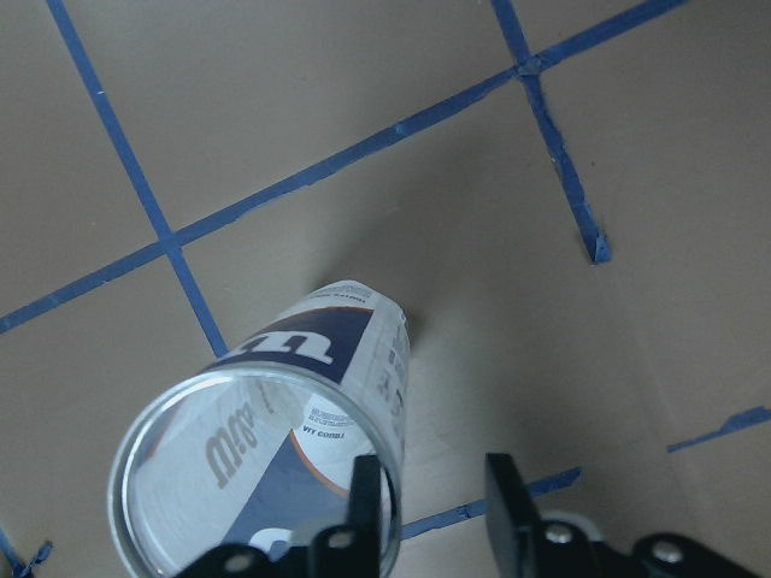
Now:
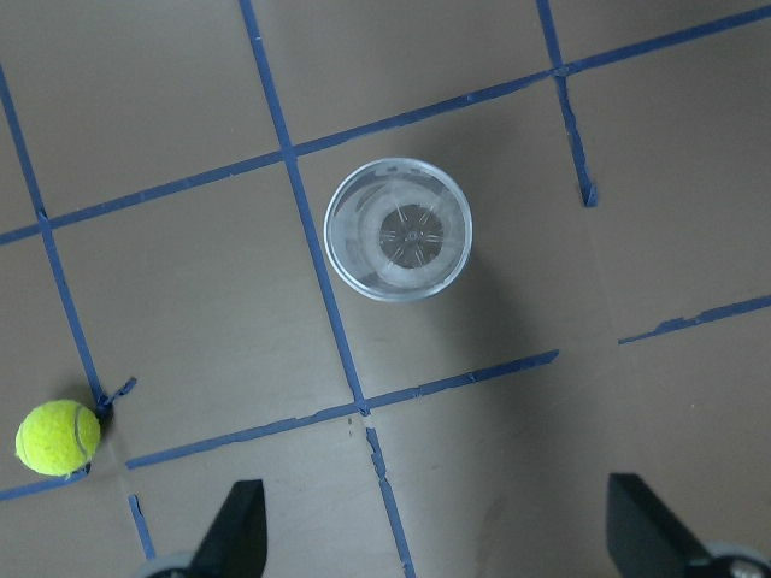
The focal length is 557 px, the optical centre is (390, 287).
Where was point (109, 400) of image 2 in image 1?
[26, 570]
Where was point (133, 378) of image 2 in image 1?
[48, 542]
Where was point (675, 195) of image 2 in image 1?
[732, 228]
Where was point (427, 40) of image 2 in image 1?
[326, 55]
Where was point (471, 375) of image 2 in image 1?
[463, 510]
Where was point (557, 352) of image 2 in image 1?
[579, 470]
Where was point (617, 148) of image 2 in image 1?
[632, 170]
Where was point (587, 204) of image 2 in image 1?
[595, 259]
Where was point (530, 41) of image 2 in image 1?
[477, 29]
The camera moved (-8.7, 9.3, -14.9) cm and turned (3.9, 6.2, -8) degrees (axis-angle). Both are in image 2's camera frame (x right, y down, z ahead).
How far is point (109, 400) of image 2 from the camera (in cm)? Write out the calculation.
Match in image 1: (26, 570)
Lens distortion: small
Without the rotation = (26, 570) rotated by (-3.9, -6.2, 8) degrees = (-128, 582)
Parallax in x = -128 - 109 = -237 px
Pixels from centre = -128 - 390 = -518 px
Depth = (focal length * move right - pixels from centre * move ahead) / parallax = (557 * (-8.7) - (-518) * (-14.9)) / (-237) = (-4845.9 - 7718.2) / (-237) = -12564.1 / (-237) = 53.0 cm
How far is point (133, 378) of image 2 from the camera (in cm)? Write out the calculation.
Match in image 1: (48, 542)
Lens distortion: small
Without the rotation = (48, 542) rotated by (-3.9, -6.2, 8) degrees = (-95, 552)
Parallax in x = -95 - 133 = -228 px
Pixels from centre = -95 - 390 = -485 px
Depth = (focal length * move right - pixels from centre * move ahead) / parallax = (557 * (-8.7) - (-485) * (-14.9)) / (-228) = (-4845.9 - 7226.5) / (-228) = -12072.4 / (-228) = 52.9 cm
